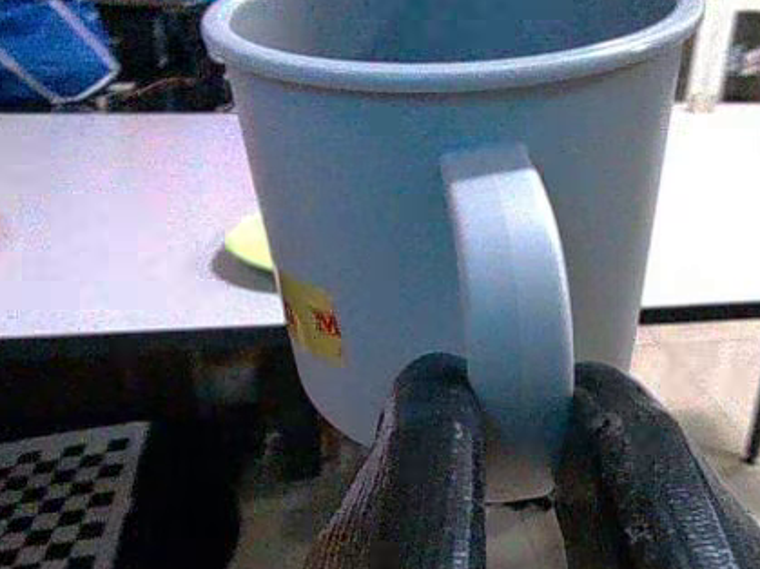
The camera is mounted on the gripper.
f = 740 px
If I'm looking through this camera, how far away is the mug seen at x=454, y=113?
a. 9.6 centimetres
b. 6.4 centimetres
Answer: a
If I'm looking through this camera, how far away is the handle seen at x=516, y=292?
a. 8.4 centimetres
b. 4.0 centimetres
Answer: a
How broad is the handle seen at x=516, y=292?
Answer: 1.2 centimetres
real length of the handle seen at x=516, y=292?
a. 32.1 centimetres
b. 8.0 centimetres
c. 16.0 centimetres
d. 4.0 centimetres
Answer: d
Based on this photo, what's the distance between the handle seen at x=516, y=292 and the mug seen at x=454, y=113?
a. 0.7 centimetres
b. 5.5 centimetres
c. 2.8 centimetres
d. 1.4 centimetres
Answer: c
